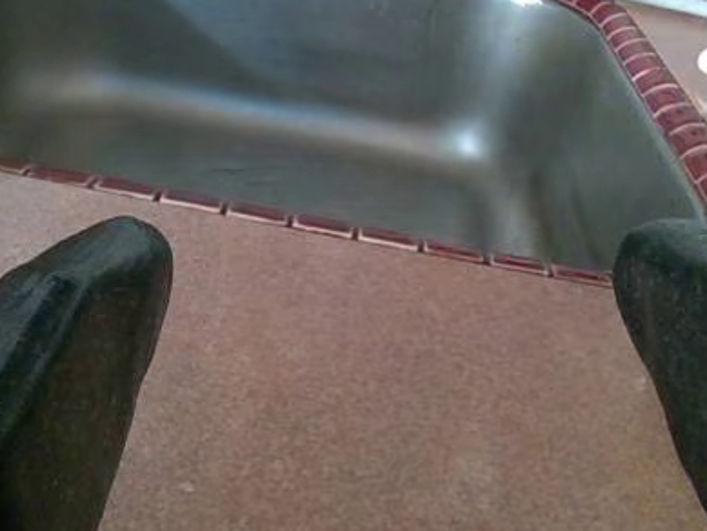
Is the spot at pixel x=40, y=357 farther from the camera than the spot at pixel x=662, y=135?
nope

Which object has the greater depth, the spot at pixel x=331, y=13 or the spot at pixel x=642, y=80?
spot at pixel x=331, y=13

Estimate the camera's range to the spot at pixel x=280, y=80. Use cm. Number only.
54.0

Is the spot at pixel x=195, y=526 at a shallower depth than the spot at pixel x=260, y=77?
yep

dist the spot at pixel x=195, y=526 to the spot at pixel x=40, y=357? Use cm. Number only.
8.8

